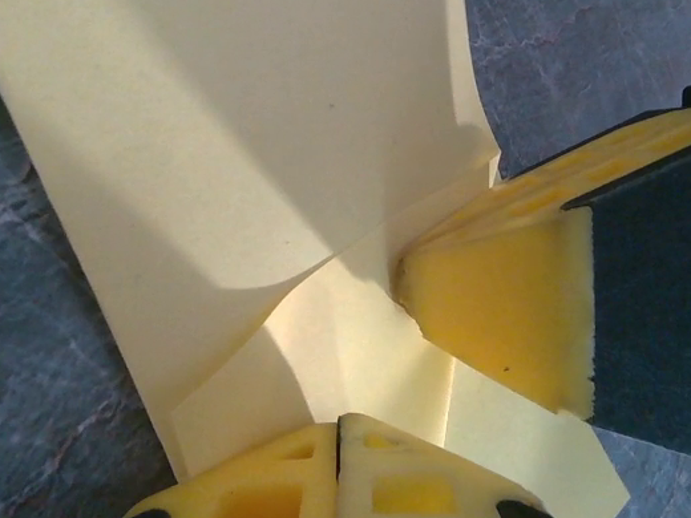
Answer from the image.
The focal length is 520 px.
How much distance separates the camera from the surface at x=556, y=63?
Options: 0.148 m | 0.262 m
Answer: 0.148 m
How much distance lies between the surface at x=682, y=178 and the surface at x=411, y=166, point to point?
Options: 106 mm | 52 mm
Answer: 52 mm
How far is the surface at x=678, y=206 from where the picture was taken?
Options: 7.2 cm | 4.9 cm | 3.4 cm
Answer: 7.2 cm
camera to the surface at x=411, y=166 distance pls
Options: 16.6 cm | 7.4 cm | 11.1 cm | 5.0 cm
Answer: 11.1 cm
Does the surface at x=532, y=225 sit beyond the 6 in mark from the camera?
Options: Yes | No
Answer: No
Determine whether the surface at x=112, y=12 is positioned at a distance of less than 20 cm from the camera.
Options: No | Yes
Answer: Yes
